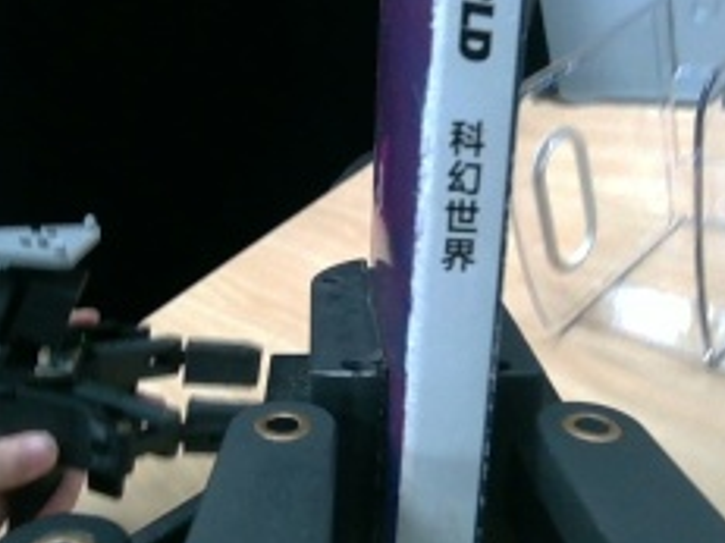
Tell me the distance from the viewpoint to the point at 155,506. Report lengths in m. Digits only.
0.395

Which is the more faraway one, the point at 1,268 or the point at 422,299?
point at 1,268

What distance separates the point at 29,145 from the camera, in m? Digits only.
1.250

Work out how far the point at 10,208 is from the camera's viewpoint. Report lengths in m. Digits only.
1.257

